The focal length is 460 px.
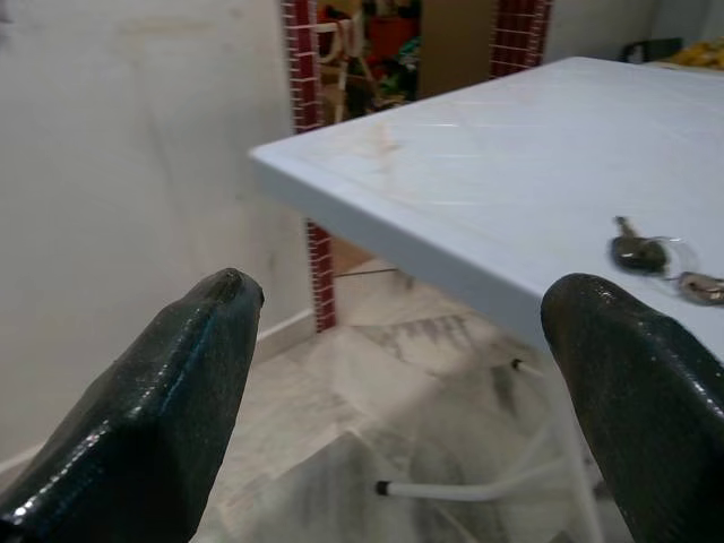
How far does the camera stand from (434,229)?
0.336 metres

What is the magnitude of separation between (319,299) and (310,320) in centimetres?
7.0

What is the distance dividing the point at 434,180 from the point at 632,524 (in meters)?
0.362

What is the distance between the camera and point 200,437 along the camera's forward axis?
68 millimetres

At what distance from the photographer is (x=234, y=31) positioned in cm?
85.9

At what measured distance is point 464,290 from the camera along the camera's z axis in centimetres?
30.3

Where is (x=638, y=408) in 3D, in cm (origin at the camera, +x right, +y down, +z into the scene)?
(4.3, 2.2, 7.0)

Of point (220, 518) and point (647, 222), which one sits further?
point (220, 518)

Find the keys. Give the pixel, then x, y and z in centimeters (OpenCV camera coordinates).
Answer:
(651,255), at (18.5, -0.7, 29.0)

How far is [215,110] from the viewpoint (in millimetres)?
889

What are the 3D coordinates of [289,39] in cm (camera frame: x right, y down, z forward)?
(-14.4, -44.5, 88.7)

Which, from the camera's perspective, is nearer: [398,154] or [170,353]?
[170,353]

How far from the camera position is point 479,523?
839mm

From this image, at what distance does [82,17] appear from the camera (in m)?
0.756

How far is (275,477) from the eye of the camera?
92.3 cm

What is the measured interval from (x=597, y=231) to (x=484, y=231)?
81mm

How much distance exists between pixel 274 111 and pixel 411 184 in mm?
661
